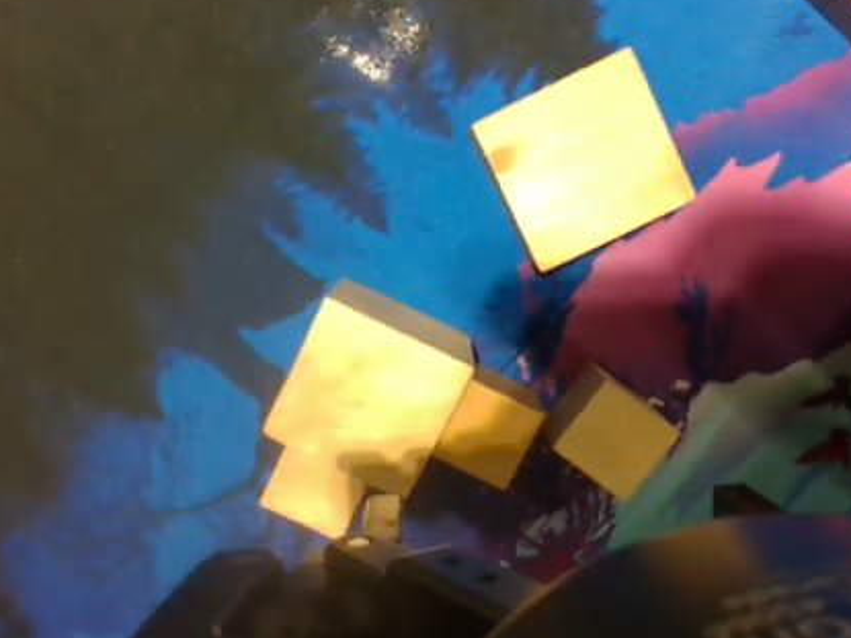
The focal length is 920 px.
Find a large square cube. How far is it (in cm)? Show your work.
Pixel: (585, 158)
Opposite edges: (502, 200), (665, 122)
Apparent size = sqrt((665 - 502)^2 + (200 - 122)^2) = 181 px
Actual size: about 5.2 cm
Distance = focal length * actual size / apparent size = 920 * 5.2 / 181 = 26.4 cm
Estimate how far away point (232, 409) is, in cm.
33.4
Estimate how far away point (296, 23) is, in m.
0.315
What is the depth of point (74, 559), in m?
0.344
